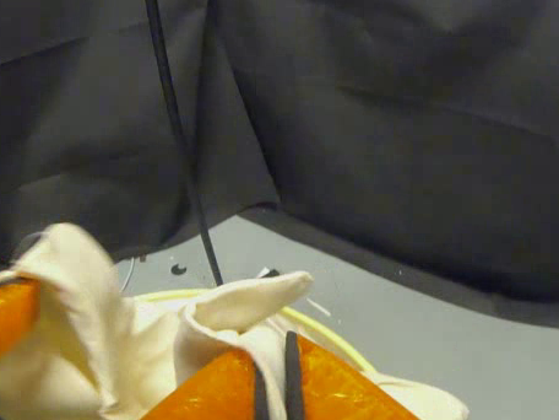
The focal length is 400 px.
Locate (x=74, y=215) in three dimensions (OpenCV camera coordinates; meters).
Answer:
(-0.556, 0.028, 0.963)

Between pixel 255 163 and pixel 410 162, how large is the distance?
365mm

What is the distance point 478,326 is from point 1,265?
123.5 centimetres

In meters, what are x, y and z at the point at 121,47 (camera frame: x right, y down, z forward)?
(-0.363, -0.414, 0.773)

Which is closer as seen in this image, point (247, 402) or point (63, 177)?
point (247, 402)

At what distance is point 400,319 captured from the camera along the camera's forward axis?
85.2 centimetres

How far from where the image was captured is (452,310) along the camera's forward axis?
0.85 m

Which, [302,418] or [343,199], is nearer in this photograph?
[302,418]

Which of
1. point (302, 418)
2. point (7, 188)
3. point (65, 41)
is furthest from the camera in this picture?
point (7, 188)

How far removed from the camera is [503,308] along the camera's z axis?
2.687 ft

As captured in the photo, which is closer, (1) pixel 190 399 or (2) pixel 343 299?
(1) pixel 190 399

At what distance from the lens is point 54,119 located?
30.87 inches

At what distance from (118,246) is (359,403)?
1085 mm

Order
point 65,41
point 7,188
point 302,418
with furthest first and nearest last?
point 7,188 > point 65,41 > point 302,418

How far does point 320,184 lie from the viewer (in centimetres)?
92.3

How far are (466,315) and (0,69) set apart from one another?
1.24 metres

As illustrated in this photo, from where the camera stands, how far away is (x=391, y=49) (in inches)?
26.56

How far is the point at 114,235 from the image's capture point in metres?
1.05

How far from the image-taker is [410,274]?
93.9 cm

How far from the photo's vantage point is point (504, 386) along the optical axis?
66.3cm

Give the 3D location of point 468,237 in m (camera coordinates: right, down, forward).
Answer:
(0.432, 0.080, 0.825)

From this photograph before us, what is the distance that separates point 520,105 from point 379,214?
42.9cm

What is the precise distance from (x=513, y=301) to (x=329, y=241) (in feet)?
1.68
